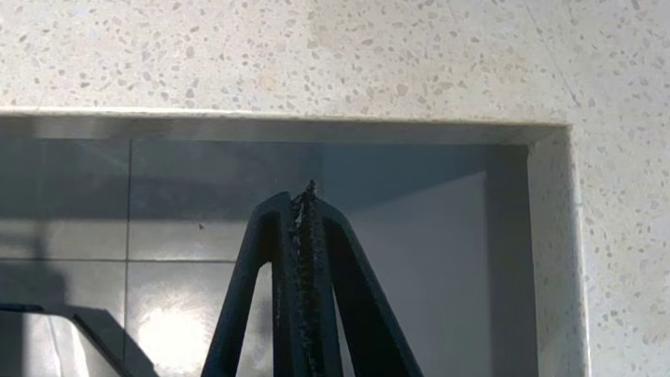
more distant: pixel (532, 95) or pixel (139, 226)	pixel (139, 226)
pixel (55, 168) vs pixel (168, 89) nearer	pixel (168, 89)
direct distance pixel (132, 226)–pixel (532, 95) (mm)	959
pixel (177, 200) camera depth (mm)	1147
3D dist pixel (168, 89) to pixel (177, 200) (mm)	919
